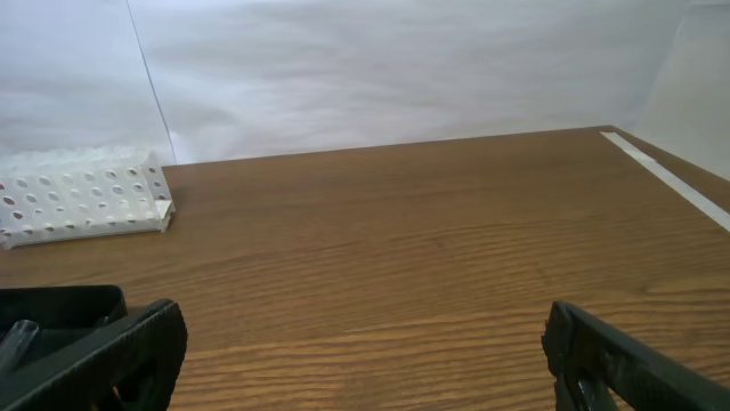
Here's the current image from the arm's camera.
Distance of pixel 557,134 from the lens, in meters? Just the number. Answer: 0.660
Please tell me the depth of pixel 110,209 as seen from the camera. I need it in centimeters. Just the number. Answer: 42.8
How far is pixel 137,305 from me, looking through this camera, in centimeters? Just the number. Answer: 34.3
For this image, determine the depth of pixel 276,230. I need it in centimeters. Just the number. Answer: 44.0
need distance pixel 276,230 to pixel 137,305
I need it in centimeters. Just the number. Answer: 15.8
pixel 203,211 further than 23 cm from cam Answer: Yes
